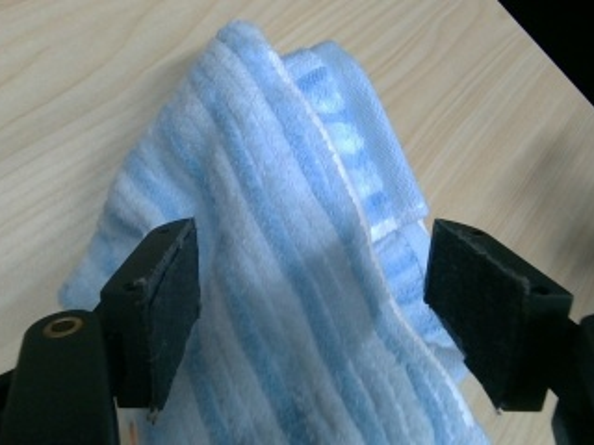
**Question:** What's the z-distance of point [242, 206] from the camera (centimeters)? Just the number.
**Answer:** 11.6

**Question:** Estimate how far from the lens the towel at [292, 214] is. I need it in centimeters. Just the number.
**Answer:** 11.4

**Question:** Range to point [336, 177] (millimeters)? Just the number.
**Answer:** 120

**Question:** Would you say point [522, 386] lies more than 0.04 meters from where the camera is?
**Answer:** Yes.

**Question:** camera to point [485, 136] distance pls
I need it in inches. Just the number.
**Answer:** 10.9

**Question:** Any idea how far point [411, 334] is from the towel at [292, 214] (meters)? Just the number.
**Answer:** 0.045

